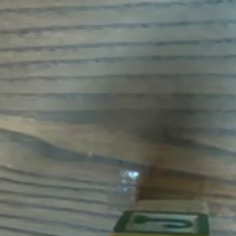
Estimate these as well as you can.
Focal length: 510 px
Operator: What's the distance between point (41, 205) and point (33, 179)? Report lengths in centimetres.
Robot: 1.2 cm
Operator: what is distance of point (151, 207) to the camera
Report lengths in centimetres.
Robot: 18.4 cm
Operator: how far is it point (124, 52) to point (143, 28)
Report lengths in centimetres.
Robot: 1.2 cm
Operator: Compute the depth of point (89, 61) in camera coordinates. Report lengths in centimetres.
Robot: 20.8 cm
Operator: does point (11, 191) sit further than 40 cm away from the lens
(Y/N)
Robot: N
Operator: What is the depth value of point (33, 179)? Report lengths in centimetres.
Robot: 21.4 cm
